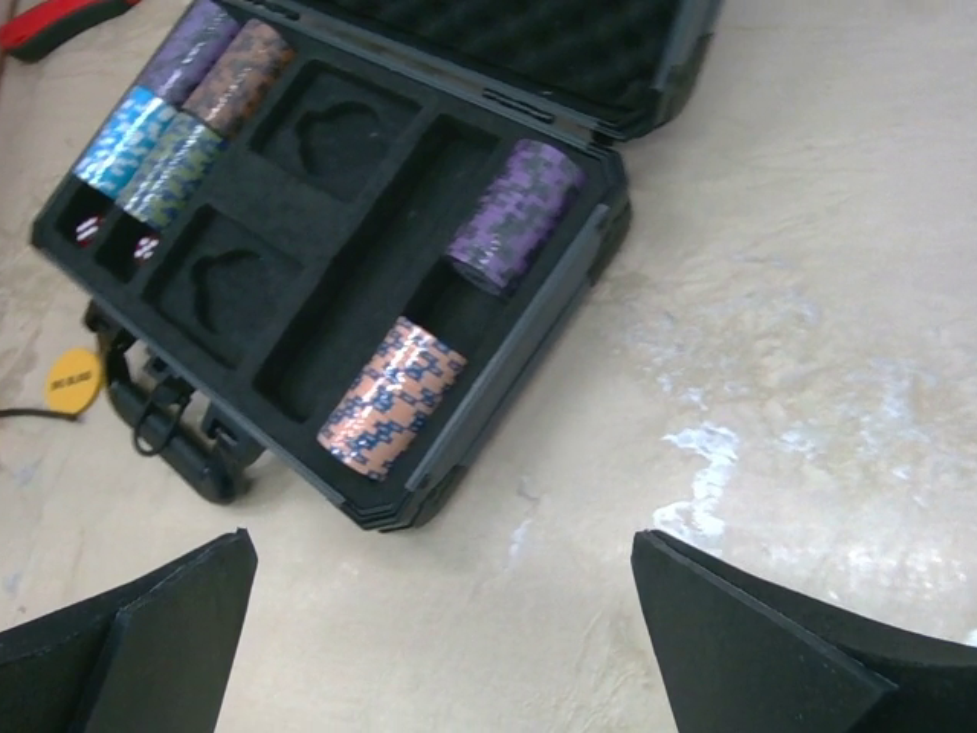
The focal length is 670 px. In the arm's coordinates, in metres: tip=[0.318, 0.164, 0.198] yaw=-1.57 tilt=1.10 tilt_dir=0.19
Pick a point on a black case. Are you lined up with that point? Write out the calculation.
Black case: pixel (475, 75)
Going straight down, the gripper lands at: (584, 571)
Gap right in the image ≈ -0.027 m
Gap up in the image ≈ 0.246 m
Image right, in the arm's axes = (cos(yaw), sin(yaw)) = (cos(-1.57), sin(-1.57)) = (0.001, -1.000)
Image up, in the arm's axes = (-sin(yaw), cos(yaw)) = (1.000, 0.001)
Move = gap right × image right + gap up × image up = -0.027 × (0.001, -1.000) + 0.246 × (1.000, 0.001) = (0.246, 0.027) m
Target = tip + move = (0.318, 0.164) + (0.246, 0.027) = (0.564, 0.191) m
Length of the move = √(0.246² + 0.027²) = 0.247 m
Lined up (within 0.02 m)? 0.247 ≥ 0.02, so no
